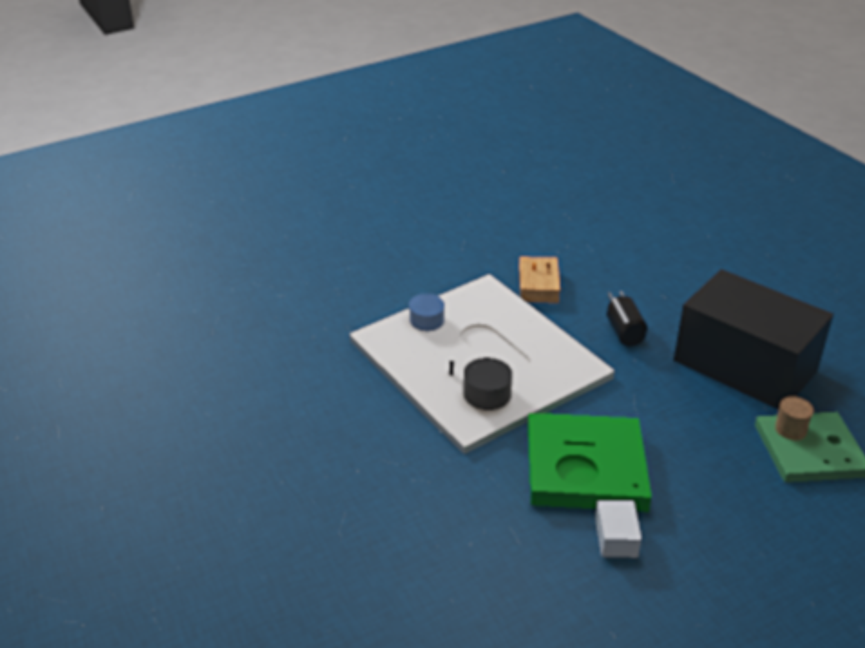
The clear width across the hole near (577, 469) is 38 mm.
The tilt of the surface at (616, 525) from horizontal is 0°.
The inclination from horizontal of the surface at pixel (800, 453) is 0°.
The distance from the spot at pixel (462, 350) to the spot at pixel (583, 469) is 196 mm.
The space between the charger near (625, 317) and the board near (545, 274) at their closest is 52 mm.
